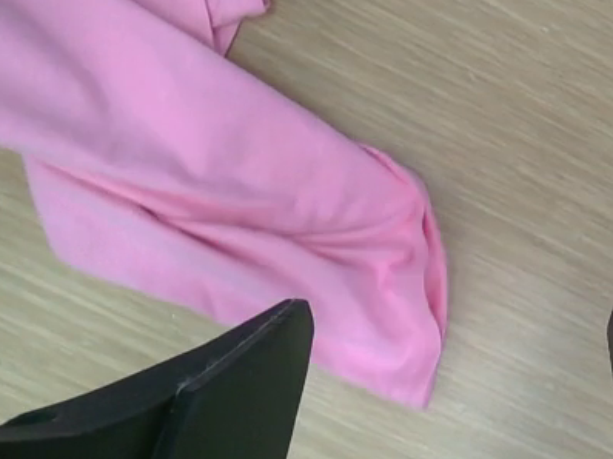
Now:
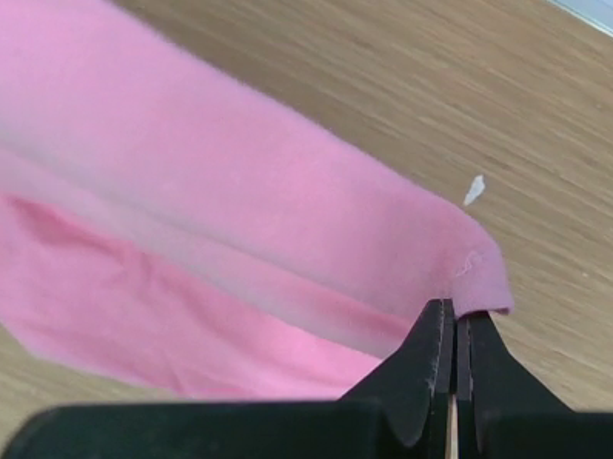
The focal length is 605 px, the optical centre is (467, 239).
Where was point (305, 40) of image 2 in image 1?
out of view
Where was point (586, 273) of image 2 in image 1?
out of view
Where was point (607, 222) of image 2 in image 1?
out of view
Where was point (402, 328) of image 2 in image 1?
moved
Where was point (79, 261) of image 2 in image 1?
out of view
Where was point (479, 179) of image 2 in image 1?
out of view
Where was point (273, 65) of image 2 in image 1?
out of view
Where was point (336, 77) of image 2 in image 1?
out of view
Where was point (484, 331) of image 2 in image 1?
on the gripper
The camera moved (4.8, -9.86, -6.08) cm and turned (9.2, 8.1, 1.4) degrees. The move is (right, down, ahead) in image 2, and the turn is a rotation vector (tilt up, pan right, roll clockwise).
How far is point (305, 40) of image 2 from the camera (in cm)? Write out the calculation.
Same point in image 1: out of view, so can't triangulate
Estimated depth: about 48.4 cm
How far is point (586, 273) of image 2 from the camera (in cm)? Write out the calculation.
Same point in image 1: out of view, so can't triangulate
Estimated depth: about 51.1 cm
